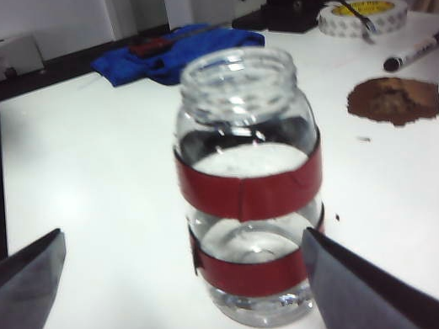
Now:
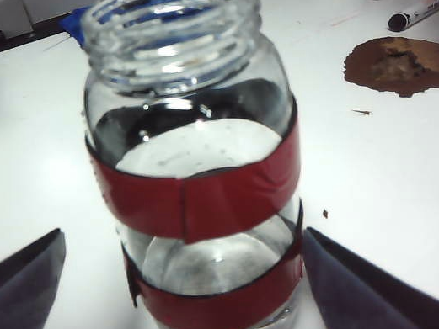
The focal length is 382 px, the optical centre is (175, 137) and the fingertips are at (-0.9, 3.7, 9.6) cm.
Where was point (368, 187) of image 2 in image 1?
[371, 196]
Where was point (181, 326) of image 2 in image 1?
[231, 287]
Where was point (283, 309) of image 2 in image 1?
[303, 284]
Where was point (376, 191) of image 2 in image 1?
[377, 199]
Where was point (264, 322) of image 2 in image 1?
[290, 291]
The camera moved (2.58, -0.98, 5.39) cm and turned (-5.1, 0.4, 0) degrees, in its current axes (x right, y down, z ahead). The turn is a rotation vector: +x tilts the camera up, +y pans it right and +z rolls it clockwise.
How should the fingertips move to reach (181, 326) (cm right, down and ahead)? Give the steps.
Match in image 1: (231, 287)
Lens distortion: small
Corrected for the turn = (231, 287) rotated by (5.1, -0.4, 0) degrees = (227, 249)
Parallax in y = 249 - 326 = -77 px
Pixels from centre = 249 - 137 = 112 px
Depth = (focal length * move down - pixels from centre * move ahead) / parallax = (382 * (-0.98) - 112 * 5.39) / (-77) = (-374.36 - 603.68) / (-77) = -978.04 / (-77) = 12.7 cm
Right of the camera = (x - centre x) * depth / focal length = (181 - 175) * 12.7 / 382 = 0.2 cm
Down from the camera = (y - centre y) * depth / focal length = (326 - 137) * 12.7 / 382 = 6.3 cm
From the fingertips = (right, down, depth) - fingertips = (0.2, 6.3, 12.7) - (-0.9, 3.7, 9.6) = (1.1, 2.6, 3.1) cm
Between the fingers? no
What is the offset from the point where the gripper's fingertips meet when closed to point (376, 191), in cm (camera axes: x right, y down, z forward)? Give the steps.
Match in image 1: (377, 199)
Lens distortion: small
Corrected for the turn = (377, 199) rotated by (5.1, -0.4, 0) degrees = (372, 164)
Parallax in y = 164 - 191 = -27 px
Pixels from centre = 164 - 137 = 27 px
Depth = (focal length * move down - pixels from centre * move ahead) / parallax = (382 * (-0.98) - 27 * 5.39) / (-27) = (-374.36 - 145.53) / (-27) = -519.89 / (-27) = 19.3 cm
Right of the camera ~ 10.0 cm
Down from the camera ~ 2.7 cm
From the fingertips = (right, down, depth) - fingertips = (10.0, 2.7, 19.3) - (-0.9, 3.7, 9.6) = (10.9, -1.0, 9.7) cm
Between the fingers? no
